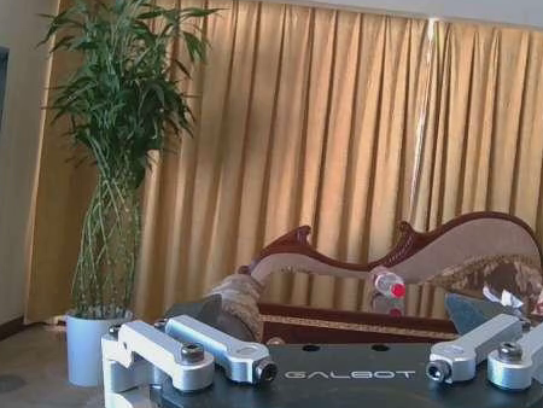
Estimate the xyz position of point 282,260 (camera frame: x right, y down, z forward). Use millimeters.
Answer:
(66, 301, 2584)

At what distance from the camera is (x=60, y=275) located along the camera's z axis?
3.31 meters

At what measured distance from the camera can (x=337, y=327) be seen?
3.479ft

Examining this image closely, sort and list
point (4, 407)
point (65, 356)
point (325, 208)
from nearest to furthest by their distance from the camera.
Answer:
1. point (4, 407)
2. point (65, 356)
3. point (325, 208)

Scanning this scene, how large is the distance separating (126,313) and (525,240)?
7.219ft

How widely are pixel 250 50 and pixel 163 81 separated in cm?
82.4

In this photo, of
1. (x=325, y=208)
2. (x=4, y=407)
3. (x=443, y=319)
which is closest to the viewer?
(x=443, y=319)

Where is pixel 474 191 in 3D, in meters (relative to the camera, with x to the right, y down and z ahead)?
(1.397, -0.087, 3.162)

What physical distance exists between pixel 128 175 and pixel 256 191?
0.92 meters

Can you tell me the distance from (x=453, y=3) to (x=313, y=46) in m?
0.95

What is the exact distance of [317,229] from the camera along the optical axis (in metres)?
3.20

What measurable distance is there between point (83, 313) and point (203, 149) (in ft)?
4.20

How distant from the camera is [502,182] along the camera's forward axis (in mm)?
3147

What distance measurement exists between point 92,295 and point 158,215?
2.797ft

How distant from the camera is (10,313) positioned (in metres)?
3.16

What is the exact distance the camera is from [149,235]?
128.55 inches

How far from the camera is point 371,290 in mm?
1292

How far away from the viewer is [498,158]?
124.16 inches

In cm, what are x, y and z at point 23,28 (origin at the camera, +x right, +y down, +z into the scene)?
(-150.0, -106.9, 297.8)

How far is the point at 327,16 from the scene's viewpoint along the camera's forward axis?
10.463 ft

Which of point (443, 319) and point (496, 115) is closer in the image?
point (443, 319)

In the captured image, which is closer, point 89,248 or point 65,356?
point 89,248

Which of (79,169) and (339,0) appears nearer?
(339,0)
